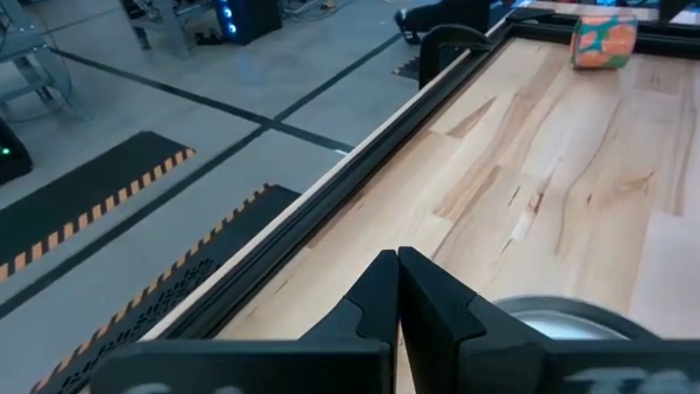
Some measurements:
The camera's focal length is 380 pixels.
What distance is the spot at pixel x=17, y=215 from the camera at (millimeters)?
approximately 1824 mm
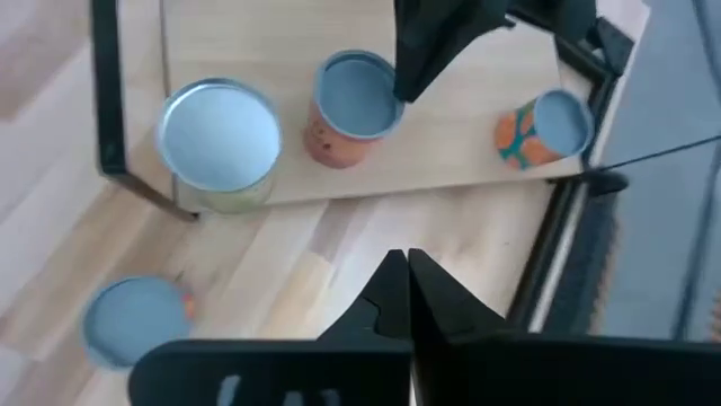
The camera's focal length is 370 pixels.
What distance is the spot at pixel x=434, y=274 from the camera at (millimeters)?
approximately 87 mm
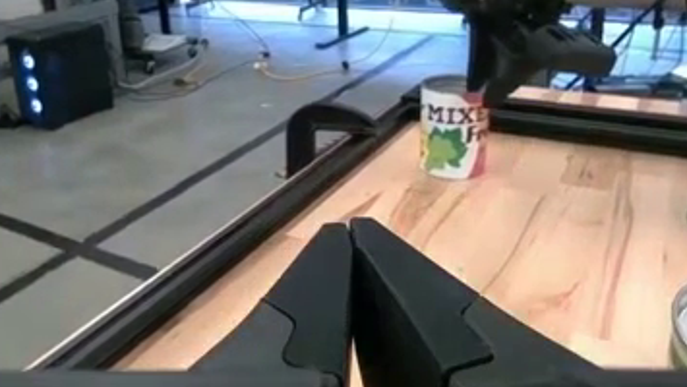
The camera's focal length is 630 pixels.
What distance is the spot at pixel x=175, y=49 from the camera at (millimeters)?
approximately 4242 mm
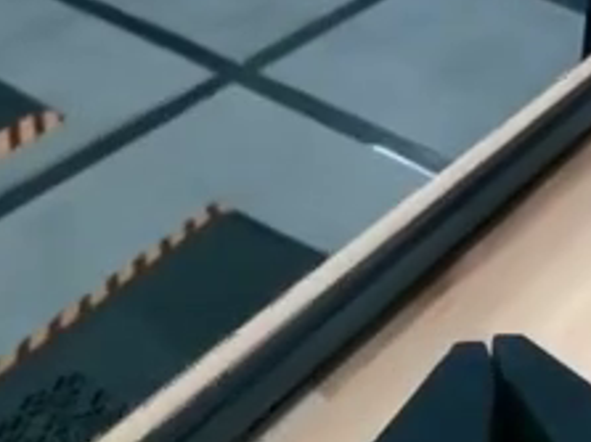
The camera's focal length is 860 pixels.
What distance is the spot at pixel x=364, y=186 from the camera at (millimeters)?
approximately 1824 mm
